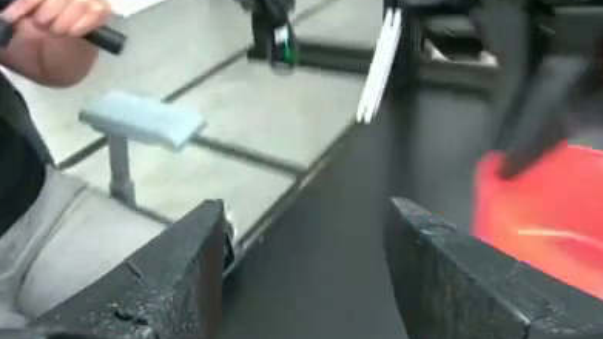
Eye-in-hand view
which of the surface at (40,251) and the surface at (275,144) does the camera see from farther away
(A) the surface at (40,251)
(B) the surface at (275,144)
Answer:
B
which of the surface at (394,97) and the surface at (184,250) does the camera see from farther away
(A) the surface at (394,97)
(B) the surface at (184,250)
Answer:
A
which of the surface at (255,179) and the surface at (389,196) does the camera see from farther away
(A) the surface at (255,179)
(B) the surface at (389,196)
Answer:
A
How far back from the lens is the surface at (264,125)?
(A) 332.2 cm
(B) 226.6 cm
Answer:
B
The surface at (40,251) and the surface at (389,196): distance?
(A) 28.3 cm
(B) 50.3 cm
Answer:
B
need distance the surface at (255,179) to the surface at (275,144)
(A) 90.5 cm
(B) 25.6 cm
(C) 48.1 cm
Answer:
B
